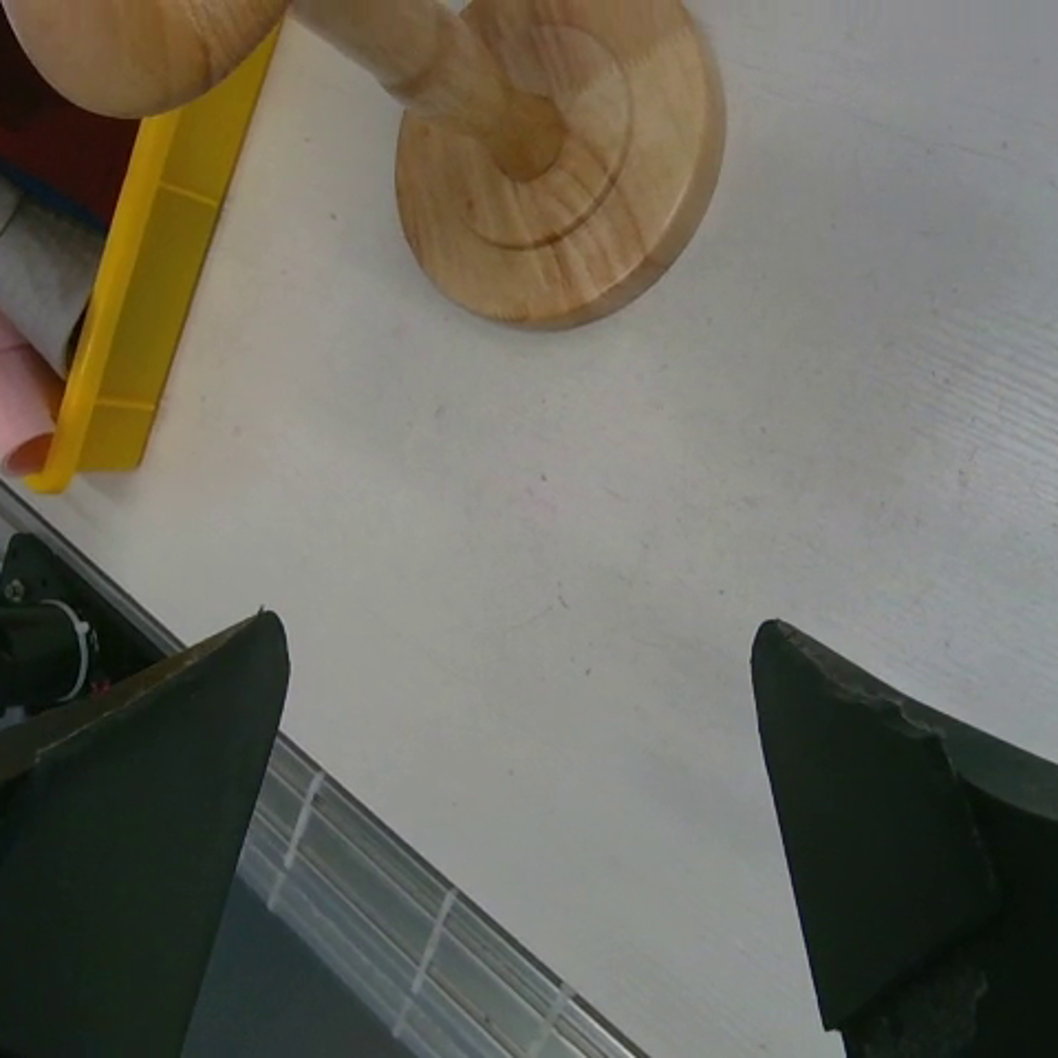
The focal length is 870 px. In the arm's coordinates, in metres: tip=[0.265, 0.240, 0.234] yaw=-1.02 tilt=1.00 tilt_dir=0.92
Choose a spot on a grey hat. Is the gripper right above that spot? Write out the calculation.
Grey hat: pixel (14, 243)
Where the gripper would land: (810, 593)
Offset right in the picture ≈ -0.372 m
Offset up in the picture ≈ 0.170 m
Picture right, in the arm's axes = (cos(yaw), sin(yaw)) = (cos(-1.02), sin(-1.02)) = (0.523, -0.852)
Picture up, in the arm's axes = (-sin(yaw), cos(yaw)) = (0.852, 0.523)
Move = offset right × picture right + offset up × picture up = -0.372 × (0.523, -0.852) + 0.170 × (0.852, 0.523) = (-0.050, 0.406) m
New position = tip + move = (0.265, 0.240) + (-0.050, 0.406) = (0.215, 0.646) m
Length of the move = √((-0.050)² + 0.406²) = 0.409 m
Lined up (within 0.02 m)? 0.409 ≥ 0.02, so no
